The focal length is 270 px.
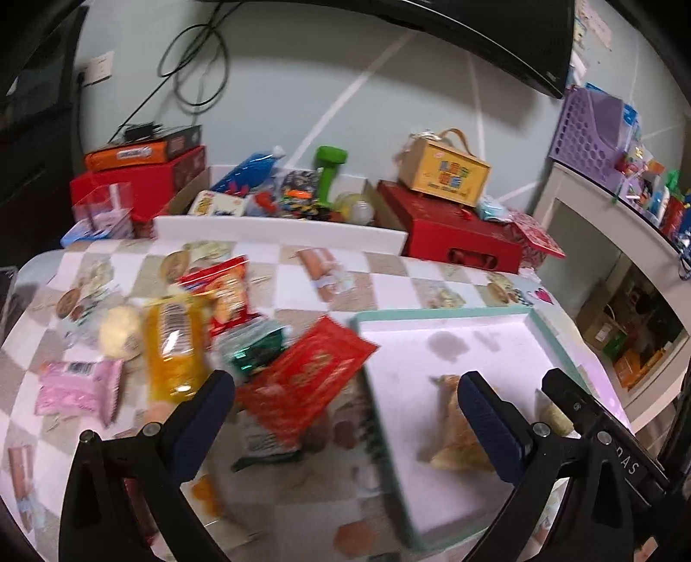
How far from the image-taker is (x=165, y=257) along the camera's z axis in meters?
0.284

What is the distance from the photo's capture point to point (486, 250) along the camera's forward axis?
0.527 meters

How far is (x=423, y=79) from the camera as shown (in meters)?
0.475

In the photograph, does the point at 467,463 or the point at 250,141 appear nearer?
the point at 467,463

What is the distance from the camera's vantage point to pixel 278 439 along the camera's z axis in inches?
6.36

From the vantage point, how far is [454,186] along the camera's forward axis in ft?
1.924

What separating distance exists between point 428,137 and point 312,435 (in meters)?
0.642

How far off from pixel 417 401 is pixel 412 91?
67.4cm

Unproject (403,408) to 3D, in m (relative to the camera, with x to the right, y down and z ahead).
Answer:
(0.054, 0.101, 0.224)

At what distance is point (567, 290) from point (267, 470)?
165.5cm

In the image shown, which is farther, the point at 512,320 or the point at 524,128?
the point at 524,128

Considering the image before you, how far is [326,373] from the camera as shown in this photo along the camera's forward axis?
20.0cm

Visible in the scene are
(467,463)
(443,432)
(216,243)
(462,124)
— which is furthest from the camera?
(462,124)

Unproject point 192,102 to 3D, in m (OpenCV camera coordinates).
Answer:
(-0.365, -0.470, 0.429)

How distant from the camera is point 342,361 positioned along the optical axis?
0.699ft

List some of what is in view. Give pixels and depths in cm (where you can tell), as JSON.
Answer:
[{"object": "yellow bag", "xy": [173, 346], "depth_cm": 17.1}, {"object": "pink packet", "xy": [78, 385]}, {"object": "red snack bag", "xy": [225, 294], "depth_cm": 22.0}, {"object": "yellow case", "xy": [445, 169], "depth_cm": 55.3}, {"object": "red foil packet", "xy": [305, 376], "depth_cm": 19.4}, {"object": "red box", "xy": [454, 238], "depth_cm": 49.9}]

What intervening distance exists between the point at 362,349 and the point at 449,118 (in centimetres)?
66.5

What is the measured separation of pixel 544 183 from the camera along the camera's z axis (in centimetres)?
68.8
